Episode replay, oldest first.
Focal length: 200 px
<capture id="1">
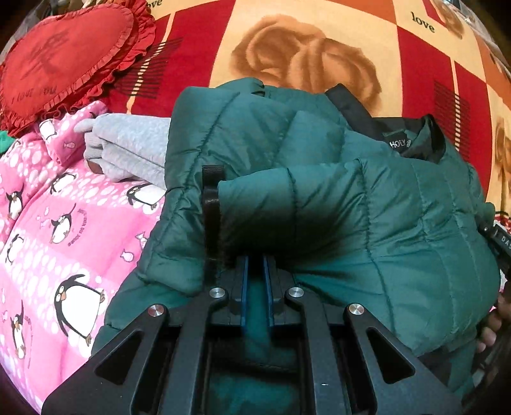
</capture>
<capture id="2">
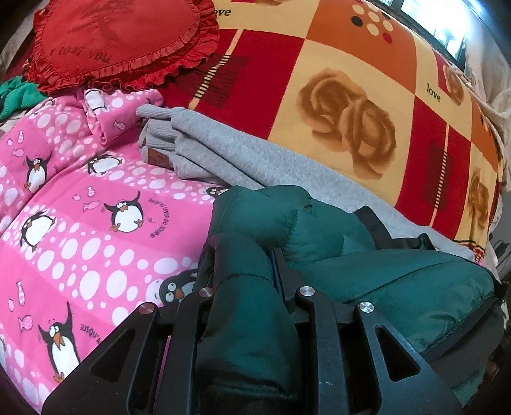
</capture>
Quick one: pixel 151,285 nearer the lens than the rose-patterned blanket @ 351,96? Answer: yes
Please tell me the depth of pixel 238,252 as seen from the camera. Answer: Pixel 238,252 sits about 0.100 meters away.
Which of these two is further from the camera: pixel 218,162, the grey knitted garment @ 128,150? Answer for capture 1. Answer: The grey knitted garment @ 128,150 is more distant.
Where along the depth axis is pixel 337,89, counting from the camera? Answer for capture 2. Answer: Pixel 337,89 sits about 0.275 meters away.
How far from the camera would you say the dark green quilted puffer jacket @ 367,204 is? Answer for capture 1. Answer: The dark green quilted puffer jacket @ 367,204 sits about 0.110 meters away.
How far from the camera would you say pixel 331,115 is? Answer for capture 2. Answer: Maybe 0.285 meters.
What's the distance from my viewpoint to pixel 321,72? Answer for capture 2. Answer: Roughly 0.272 meters.
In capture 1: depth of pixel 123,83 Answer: Around 0.230 meters.
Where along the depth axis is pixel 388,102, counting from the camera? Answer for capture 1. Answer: It's about 0.189 meters away.
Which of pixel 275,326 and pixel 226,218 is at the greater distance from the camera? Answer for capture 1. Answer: Pixel 226,218, it's more distant.
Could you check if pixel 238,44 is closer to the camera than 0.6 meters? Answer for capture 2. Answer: yes
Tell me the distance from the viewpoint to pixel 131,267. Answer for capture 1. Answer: Approximately 0.130 meters.
